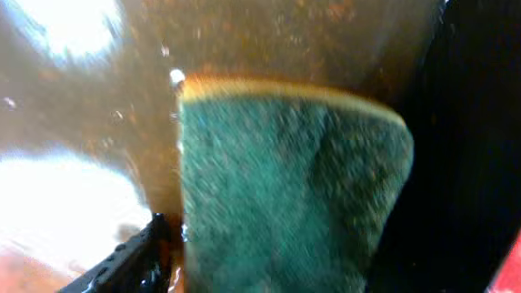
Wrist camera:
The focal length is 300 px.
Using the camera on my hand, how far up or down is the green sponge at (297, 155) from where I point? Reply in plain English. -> I'd say 3.4 cm up.
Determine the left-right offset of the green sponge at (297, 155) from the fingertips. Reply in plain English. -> Estimate: 1.1 cm to the right.
